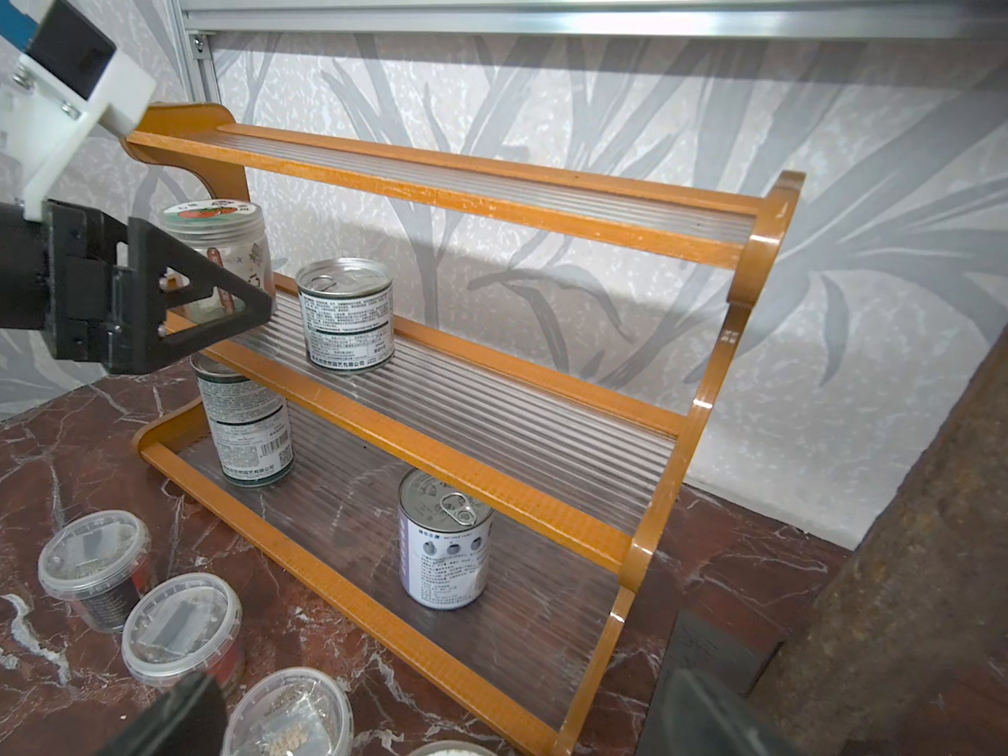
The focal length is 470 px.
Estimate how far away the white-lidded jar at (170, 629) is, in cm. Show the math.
True size ≈ 7.2 cm
Opposite edges: (124, 629), (239, 631)
Apparent size = sqrt((239 - 124)^2 + (631 - 629)^2) = 115 px
Depth = focal length * true size / apparent size = 470 * 7.2 / 115 = 29.4 cm
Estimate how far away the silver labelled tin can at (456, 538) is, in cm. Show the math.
True size ≈ 6.6 cm
Opposite edges: (400, 538), (488, 538)
Apparent size = 488 - 400 = 88 px
Depth = focal length * true size / apparent size = 470 * 6.6 / 88 = 35.2 cm
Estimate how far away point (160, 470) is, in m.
0.487
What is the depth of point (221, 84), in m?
0.688
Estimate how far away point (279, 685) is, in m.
0.282
